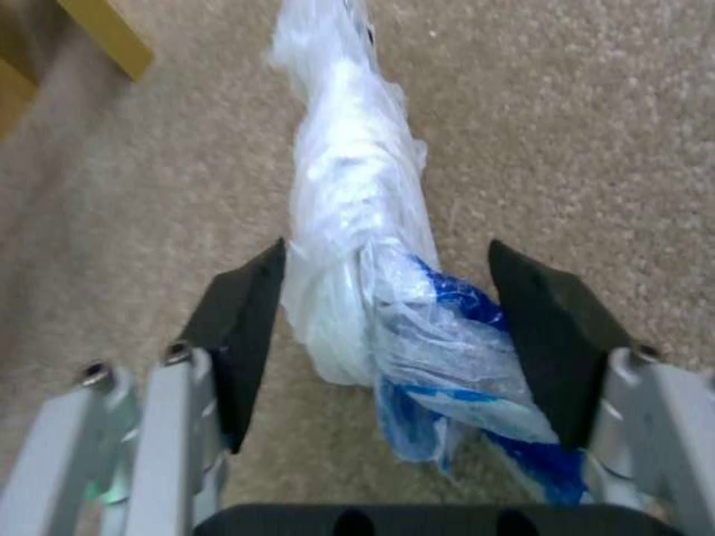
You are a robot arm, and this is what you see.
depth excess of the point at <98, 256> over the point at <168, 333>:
4.9 centimeters.
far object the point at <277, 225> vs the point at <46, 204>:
The point at <46, 204>.
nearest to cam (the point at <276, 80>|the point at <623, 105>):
The point at <623, 105>.
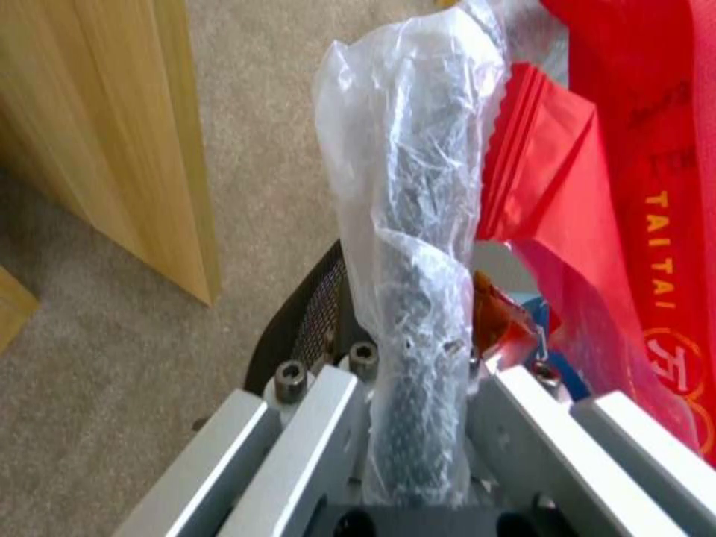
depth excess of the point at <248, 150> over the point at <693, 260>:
46.1 centimeters.
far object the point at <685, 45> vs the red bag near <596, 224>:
The red bag near <596, 224>.
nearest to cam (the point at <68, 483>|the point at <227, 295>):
The point at <68, 483>.
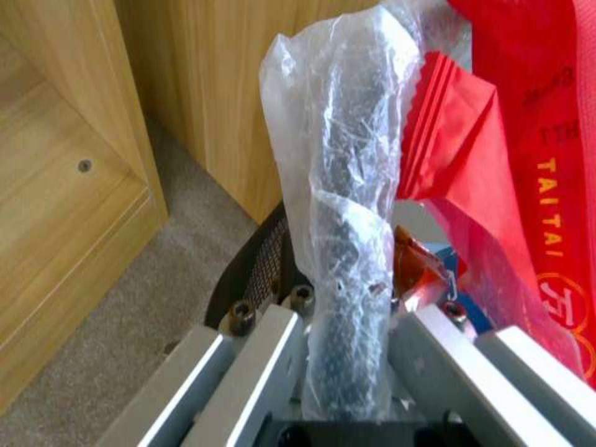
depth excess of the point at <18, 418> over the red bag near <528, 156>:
23.2 centimeters.
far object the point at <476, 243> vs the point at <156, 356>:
The point at <156, 356>.
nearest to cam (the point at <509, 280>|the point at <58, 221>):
The point at <509, 280>.
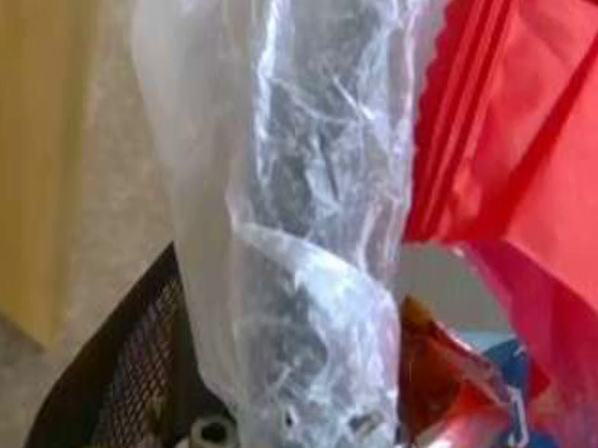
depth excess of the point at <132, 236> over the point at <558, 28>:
39.3 centimeters.
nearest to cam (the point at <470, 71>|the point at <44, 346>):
The point at <470, 71>.
